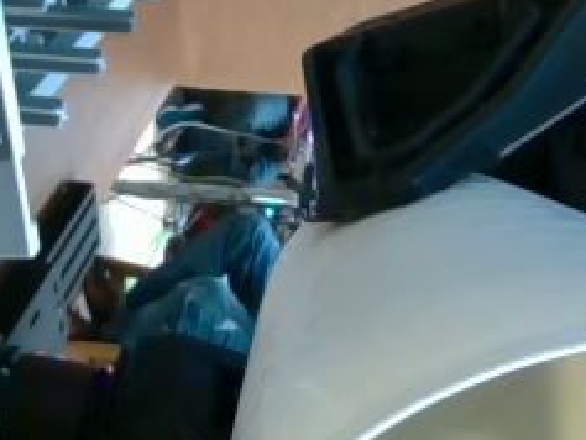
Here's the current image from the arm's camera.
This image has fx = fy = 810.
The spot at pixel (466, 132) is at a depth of 5.5 in.
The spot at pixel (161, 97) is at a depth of 34.0 in.
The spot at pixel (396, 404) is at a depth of 2.6 in.
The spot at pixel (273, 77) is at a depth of 36.2 in.
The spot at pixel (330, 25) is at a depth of 34.5 in.
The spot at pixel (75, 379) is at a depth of 17.4 in.
